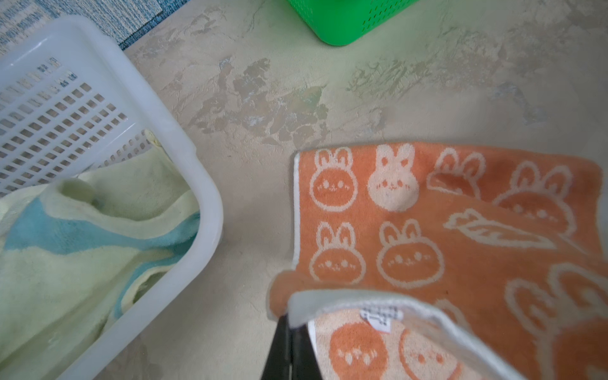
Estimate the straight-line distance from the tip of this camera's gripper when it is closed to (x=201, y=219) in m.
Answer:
0.07

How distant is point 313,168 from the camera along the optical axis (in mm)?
223

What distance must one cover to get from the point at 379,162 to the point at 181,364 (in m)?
0.27

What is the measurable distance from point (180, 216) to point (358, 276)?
0.515 ft

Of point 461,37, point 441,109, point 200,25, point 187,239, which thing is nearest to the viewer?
point 187,239

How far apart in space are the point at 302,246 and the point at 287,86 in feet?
0.61

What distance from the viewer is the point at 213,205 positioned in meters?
0.13

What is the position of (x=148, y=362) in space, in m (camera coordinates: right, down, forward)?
(-0.138, 0.162, 0.206)

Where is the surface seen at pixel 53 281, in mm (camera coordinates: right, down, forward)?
(-186, 72, 166)

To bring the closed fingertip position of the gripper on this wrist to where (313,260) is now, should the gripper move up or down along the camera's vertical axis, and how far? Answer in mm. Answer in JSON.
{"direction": "down", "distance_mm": 19}

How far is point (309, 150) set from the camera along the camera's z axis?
246 millimetres

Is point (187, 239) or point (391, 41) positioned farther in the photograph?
point (391, 41)

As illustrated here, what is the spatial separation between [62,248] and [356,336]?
0.24 meters

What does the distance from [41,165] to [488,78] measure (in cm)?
51.9

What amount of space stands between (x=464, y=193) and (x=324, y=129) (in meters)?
0.15

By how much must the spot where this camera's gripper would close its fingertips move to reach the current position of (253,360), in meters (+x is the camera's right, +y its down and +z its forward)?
(-0.034, 0.101, 0.102)

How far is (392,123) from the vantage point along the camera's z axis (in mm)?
243

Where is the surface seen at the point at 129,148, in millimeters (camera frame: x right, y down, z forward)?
(-206, -41, 269)

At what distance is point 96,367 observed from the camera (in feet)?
0.37

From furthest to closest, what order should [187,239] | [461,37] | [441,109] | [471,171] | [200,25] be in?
[200,25] → [461,37] → [441,109] → [471,171] → [187,239]

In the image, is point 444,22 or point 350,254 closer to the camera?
point 350,254

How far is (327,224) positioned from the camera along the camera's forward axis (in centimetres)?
21.6

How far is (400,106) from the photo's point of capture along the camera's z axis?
0.808 feet

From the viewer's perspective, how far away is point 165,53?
0.32 metres

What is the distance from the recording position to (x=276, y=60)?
0.938ft

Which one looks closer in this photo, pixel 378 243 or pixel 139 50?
pixel 378 243

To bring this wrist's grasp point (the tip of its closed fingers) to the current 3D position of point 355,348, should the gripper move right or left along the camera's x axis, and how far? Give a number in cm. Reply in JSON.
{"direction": "right", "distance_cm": 5.7}
